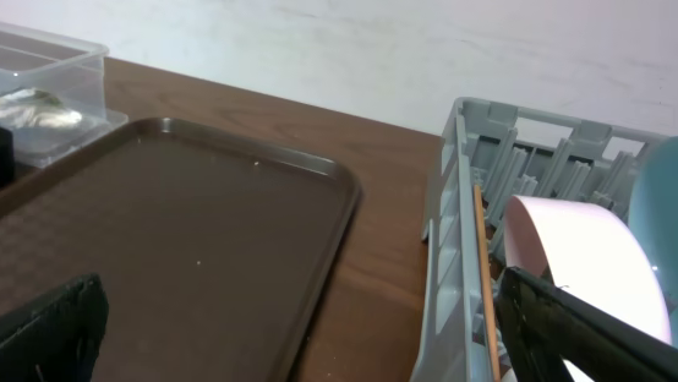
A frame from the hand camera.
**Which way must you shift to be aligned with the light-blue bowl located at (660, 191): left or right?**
right

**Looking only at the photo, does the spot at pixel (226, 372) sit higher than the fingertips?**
no

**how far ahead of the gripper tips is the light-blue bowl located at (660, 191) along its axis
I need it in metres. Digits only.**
0.134

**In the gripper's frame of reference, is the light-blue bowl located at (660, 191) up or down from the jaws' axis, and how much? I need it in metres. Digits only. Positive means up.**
-0.043

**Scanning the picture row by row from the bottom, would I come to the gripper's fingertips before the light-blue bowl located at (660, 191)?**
yes

